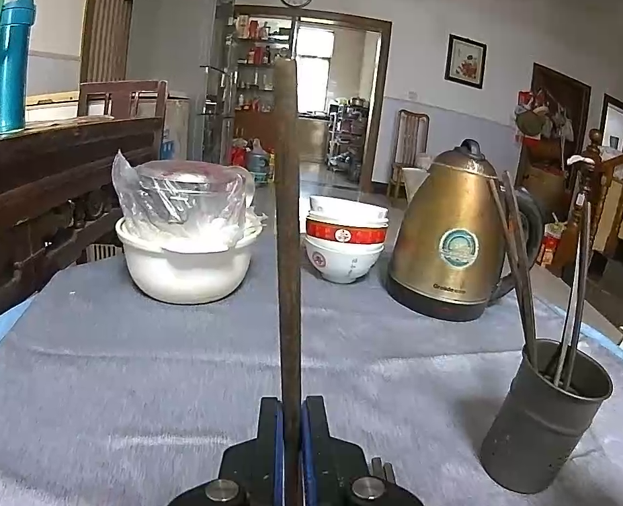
Query: How far from the camera would you say the dark chopstick @ (287, 245) is?
A: 4.2 inches B: 6.5 inches
Result: A
Query: how much farther is the point at (532, 17) compared to the plastic bag @ (184, 202)
A: 135.2 inches B: 269.2 inches
Result: A
Query: Work out how far the cup @ (544, 420) is from the dark chopstick @ (287, 245).
A: 9.1 inches B: 13.2 inches
Result: A
Query: Does the cup @ (544, 420) or the brass kettle @ (457, 238) sit farther from the camera?
A: the cup B: the brass kettle
Result: B
Query: Which sits in front relative to the camera, the point at (196, 393) or the point at (109, 158)?
A: the point at (109, 158) B: the point at (196, 393)
Result: B
Query: Depth check: is the point at (242, 74) in front of the point at (281, 181) from the camera's point of view?
A: No B: Yes
Result: A
Query: Compare the depth of the point at (357, 164) and the point at (476, 375). Which is farther?
A: the point at (357, 164) B: the point at (476, 375)
Result: A
Query: Can you measure the plastic bag @ (184, 202) to the point at (532, 17)?
A: 126.6 inches B: 207.2 inches C: 77.3 inches
Result: B
